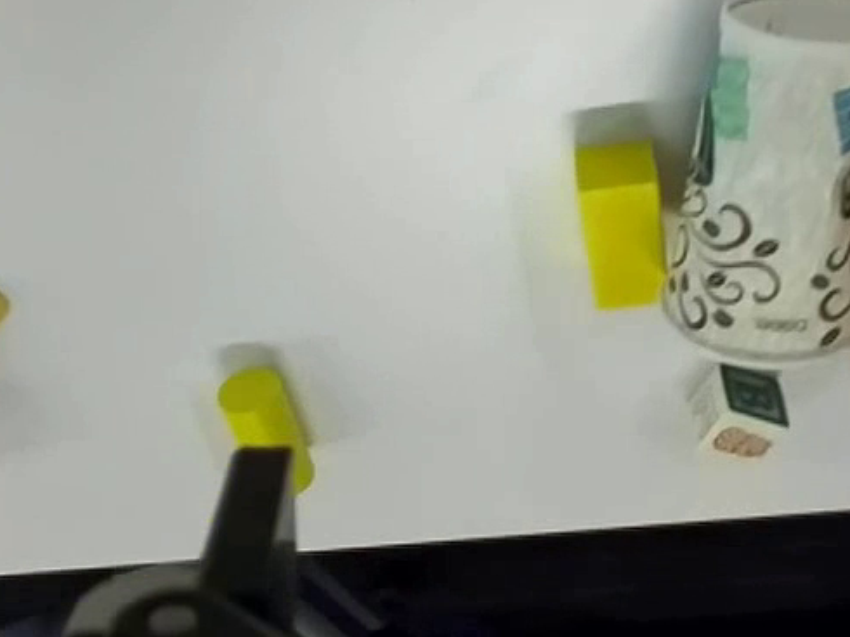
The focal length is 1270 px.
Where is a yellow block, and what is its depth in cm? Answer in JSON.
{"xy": [620, 231], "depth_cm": 47.9}
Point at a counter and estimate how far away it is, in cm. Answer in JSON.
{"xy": [325, 122], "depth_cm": 48.4}
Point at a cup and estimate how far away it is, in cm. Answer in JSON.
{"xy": [788, 191], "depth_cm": 41.1}
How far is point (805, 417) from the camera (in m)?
0.592
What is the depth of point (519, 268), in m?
0.534
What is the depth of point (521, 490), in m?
0.639
